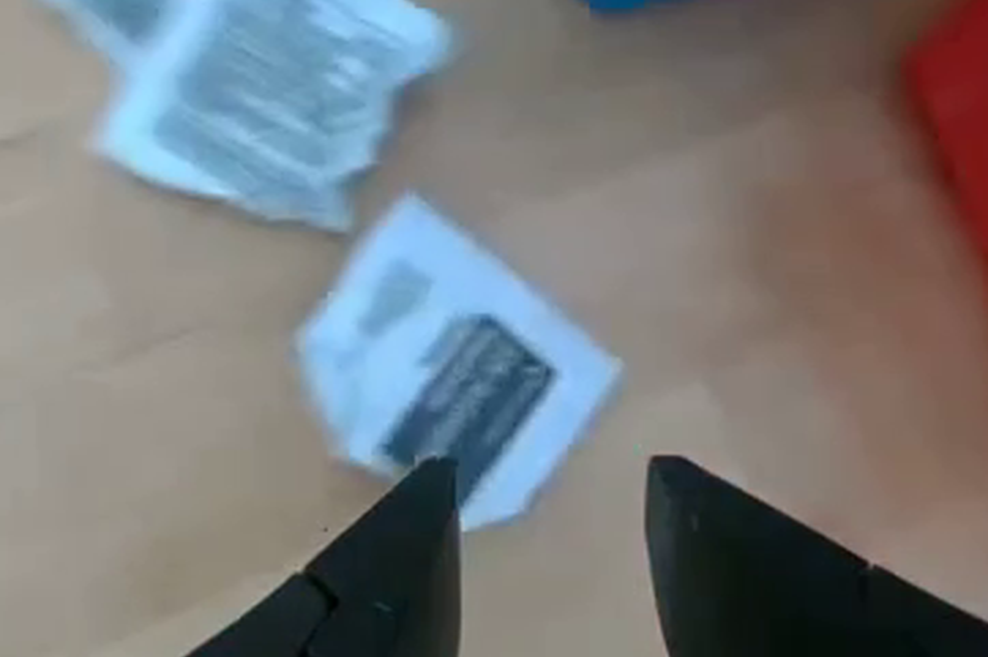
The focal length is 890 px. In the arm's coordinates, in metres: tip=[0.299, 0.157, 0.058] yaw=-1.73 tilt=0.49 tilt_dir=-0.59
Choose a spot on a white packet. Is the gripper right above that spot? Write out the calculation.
White packet: pixel (454, 374)
Going straight down, the gripper lands at: (447, 460)
Error right in the picture ~ 0.001 m
Error up in the picture ~ 0.016 m
Picture right, in the arm's axes = (cos(yaw), sin(yaw)) = (cos(-1.73), sin(-1.73)) = (-0.159, -0.987)
Picture up, in the arm's axes = (-sin(yaw), cos(yaw)) = (0.987, -0.159)
Move = error right * picture right + error up * picture up = 0.001 * (-0.159, -0.987) + 0.016 * (0.987, -0.159) = (0.016, -0.004) m
Goal = tip + move = (0.299, 0.157) + (0.016, -0.004) = (0.315, 0.153) m
Length of the move = sqrt(0.016**2 + (-0.004)**2) = 0.016 m
Lined up (within 0.02 m)? 0.016 < 0.02, so yes
